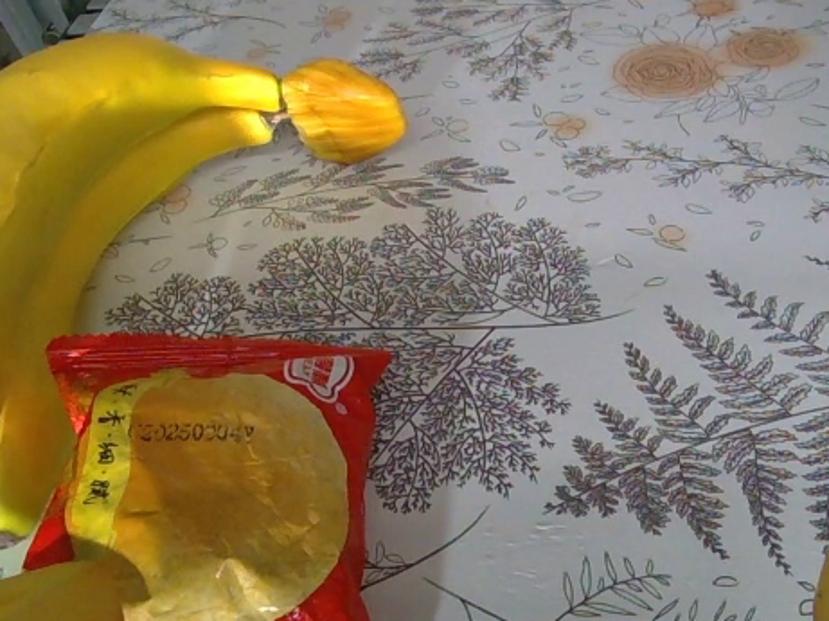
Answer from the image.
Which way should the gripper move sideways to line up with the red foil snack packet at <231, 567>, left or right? Left
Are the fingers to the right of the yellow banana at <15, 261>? Yes
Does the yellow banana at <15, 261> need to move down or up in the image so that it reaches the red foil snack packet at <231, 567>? Down
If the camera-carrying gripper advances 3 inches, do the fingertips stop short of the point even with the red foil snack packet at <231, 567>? No
